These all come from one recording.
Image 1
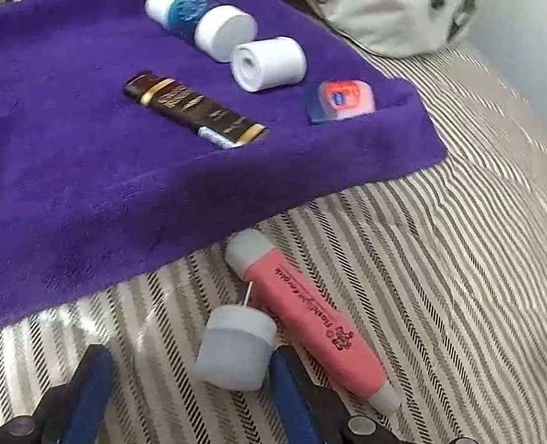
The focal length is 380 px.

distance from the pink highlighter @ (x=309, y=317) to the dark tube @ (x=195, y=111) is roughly 0.109 metres
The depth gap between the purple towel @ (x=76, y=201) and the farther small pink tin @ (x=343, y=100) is 0.077 metres.
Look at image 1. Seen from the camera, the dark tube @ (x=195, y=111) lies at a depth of 0.173 metres.
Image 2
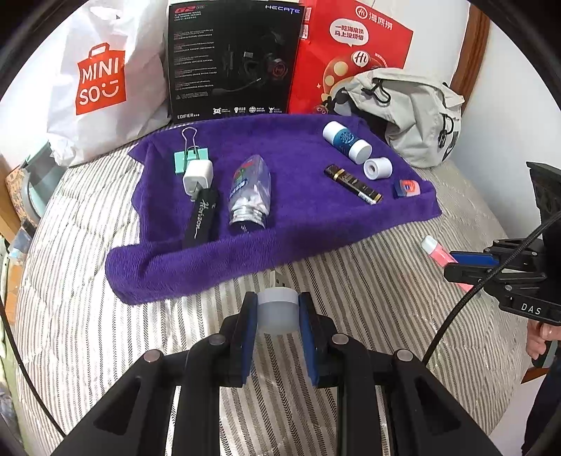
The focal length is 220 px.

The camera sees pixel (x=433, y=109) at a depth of 0.232 metres.
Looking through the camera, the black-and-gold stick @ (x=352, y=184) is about 0.239 metres away.
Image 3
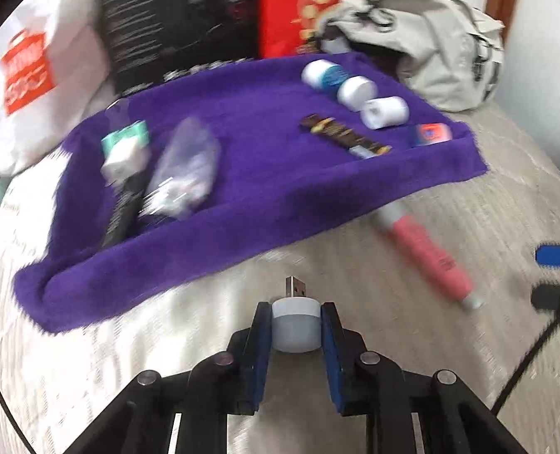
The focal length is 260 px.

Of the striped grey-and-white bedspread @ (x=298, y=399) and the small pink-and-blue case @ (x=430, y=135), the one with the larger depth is the small pink-and-blue case.
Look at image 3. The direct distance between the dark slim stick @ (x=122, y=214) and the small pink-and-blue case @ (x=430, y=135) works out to 0.239 metres.
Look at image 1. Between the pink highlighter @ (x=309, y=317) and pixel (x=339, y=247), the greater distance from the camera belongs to pixel (x=339, y=247).
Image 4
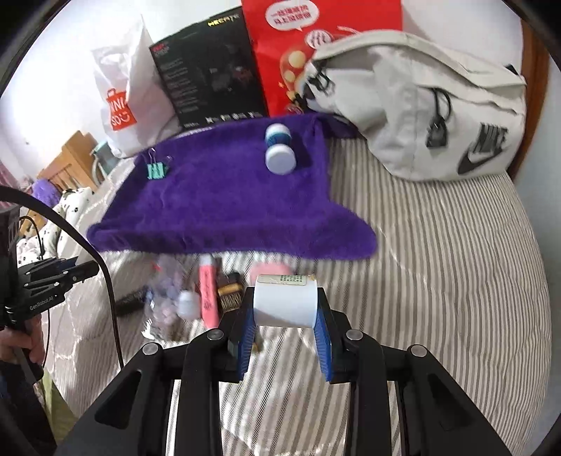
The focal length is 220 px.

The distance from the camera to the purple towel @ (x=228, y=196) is 0.261 metres.
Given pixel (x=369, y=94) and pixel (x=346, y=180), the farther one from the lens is pixel (x=346, y=180).
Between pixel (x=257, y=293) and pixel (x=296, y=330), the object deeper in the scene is pixel (x=296, y=330).
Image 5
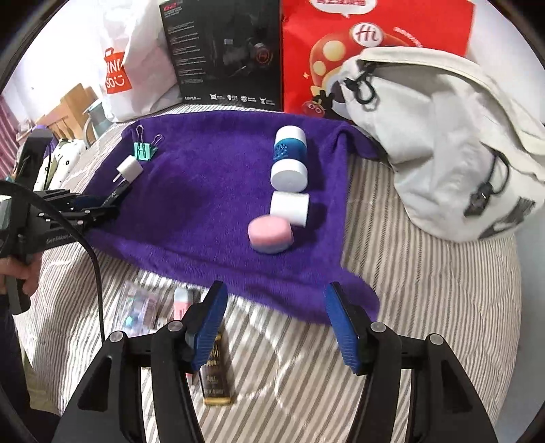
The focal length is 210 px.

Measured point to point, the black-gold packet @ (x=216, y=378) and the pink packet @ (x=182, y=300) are 0.072 metres apart.
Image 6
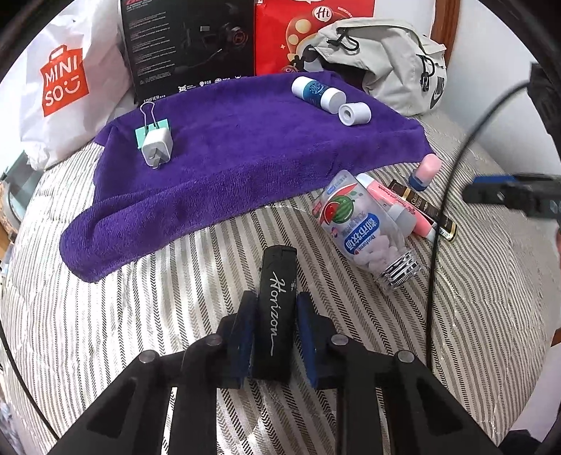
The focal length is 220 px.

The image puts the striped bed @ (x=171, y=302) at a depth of 0.120 metres.
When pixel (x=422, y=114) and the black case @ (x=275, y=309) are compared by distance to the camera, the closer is the black case @ (x=275, y=309).
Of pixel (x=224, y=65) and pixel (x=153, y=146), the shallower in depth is pixel (x=153, y=146).
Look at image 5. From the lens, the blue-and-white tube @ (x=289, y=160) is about 0.189 metres away.
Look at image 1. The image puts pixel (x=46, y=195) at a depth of 0.137 metres.
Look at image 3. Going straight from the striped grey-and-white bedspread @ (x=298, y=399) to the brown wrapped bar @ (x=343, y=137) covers 0.184 metres.
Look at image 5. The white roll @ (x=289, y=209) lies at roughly 0.176 metres from the camera.
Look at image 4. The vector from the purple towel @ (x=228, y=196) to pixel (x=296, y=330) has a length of 0.179 metres.
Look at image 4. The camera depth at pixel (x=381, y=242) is 0.198 metres.
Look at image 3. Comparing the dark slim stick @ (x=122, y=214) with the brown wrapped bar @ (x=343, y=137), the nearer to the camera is the dark slim stick.
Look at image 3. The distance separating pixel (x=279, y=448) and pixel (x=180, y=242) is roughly 0.110 metres.
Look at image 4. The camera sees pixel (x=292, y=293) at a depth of 0.102 metres.
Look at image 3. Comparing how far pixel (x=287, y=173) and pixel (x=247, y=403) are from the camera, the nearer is pixel (x=247, y=403).
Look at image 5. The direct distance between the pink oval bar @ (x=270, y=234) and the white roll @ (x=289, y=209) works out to 0.033 metres.
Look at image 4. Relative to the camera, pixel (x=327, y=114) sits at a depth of 0.267 metres.
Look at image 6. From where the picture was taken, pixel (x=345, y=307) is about 0.123 metres away.
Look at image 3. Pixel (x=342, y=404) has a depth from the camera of 0.062 metres.
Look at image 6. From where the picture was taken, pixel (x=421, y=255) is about 0.147 metres away.
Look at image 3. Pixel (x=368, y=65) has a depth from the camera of 0.253 metres.
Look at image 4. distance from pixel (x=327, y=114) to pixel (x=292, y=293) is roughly 0.268 metres
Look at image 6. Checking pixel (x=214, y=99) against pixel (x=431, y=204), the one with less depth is pixel (x=431, y=204).
